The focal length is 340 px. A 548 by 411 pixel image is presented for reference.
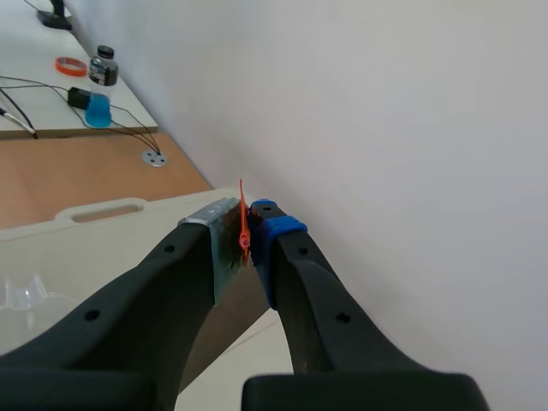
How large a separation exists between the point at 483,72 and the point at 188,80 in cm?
73.8

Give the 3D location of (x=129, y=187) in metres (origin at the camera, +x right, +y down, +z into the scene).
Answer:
(-0.380, -0.040, 0.847)

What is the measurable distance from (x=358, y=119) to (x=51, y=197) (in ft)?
2.22

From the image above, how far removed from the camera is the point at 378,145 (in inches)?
24.19

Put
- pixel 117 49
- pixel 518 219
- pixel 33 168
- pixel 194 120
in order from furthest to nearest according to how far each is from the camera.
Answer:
pixel 117 49, pixel 194 120, pixel 33 168, pixel 518 219

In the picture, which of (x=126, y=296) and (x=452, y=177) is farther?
(x=452, y=177)

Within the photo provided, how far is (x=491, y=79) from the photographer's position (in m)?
0.48

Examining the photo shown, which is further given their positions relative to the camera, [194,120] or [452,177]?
[194,120]

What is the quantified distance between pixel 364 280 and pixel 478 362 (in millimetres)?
240

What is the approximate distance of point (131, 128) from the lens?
3.290 ft

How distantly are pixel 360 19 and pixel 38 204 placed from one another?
74.3cm

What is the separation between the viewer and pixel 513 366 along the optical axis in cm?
54.2

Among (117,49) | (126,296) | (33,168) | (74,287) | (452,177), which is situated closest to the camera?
(126,296)

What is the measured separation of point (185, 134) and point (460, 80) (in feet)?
2.49

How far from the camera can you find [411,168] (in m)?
0.58

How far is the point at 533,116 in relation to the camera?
456 millimetres

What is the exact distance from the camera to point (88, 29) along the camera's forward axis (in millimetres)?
1277

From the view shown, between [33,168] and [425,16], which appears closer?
[425,16]

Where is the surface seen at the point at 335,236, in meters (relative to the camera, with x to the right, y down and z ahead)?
(0.120, 0.072, 0.726)

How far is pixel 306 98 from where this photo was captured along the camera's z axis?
2.279ft

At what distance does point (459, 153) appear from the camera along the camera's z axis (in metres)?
0.53

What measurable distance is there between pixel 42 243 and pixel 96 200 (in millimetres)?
384

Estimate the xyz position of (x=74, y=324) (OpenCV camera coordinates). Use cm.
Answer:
(-3.8, 2.2, 6.1)
